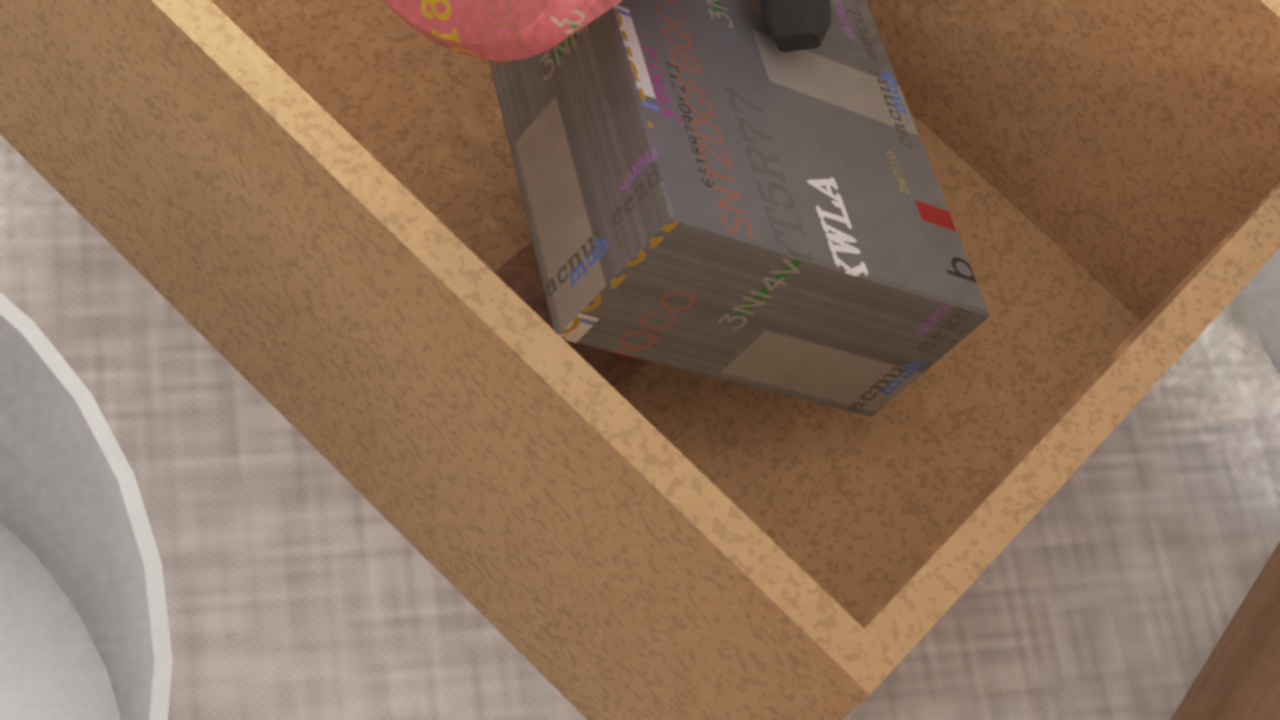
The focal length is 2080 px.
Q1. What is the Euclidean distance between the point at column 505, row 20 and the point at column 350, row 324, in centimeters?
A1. 7.4 cm

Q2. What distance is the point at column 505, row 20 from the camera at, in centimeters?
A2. 41.0 cm

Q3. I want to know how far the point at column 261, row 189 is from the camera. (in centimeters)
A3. 42.6 cm

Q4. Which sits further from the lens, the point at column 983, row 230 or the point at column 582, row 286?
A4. the point at column 983, row 230

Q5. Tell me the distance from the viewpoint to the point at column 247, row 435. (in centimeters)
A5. 49.9 cm

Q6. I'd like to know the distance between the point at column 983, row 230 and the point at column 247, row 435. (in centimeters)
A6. 20.7 cm

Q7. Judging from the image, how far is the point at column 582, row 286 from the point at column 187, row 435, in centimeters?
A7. 11.1 cm

